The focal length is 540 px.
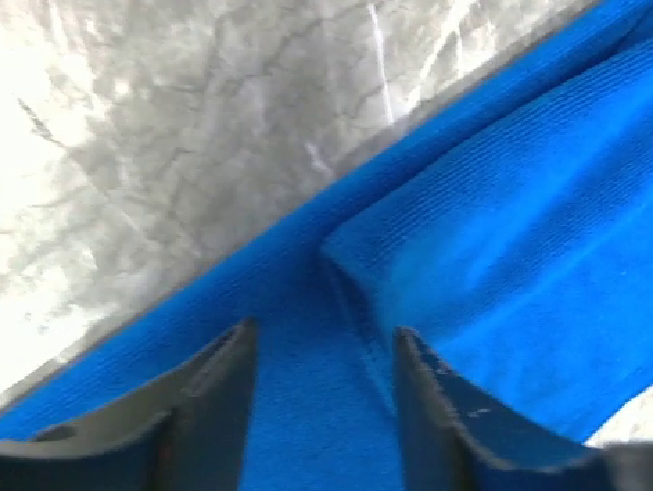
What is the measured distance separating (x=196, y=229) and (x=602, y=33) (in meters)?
0.139

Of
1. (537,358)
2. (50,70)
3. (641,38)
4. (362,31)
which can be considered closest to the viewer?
(50,70)

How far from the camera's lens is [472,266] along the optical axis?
16.4 centimetres

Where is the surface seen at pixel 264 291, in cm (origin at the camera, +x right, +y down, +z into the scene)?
(-1.8, 1.3, 15.7)

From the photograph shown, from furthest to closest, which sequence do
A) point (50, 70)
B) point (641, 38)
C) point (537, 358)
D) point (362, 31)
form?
point (537, 358), point (641, 38), point (362, 31), point (50, 70)

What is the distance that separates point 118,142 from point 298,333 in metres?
0.073

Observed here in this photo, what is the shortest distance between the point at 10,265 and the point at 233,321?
0.190 ft

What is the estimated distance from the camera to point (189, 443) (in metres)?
0.088

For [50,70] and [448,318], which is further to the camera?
[448,318]

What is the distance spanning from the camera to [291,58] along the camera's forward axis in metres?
0.145

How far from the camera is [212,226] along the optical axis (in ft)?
0.495

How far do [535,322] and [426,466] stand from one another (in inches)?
4.46

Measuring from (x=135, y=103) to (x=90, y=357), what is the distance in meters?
0.068

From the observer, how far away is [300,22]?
14.3cm

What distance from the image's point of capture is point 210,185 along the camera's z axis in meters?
0.147

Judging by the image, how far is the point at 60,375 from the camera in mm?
145

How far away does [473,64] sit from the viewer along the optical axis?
0.163 meters

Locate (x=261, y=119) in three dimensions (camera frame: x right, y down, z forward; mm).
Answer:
(-17, -33, 147)

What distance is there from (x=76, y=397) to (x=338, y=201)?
0.295 ft

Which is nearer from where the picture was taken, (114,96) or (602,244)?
(114,96)

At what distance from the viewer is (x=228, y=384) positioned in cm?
11.4

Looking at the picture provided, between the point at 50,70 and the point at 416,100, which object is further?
the point at 416,100

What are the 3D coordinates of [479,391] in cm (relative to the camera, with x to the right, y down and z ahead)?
(2.8, 2.6, 9.6)
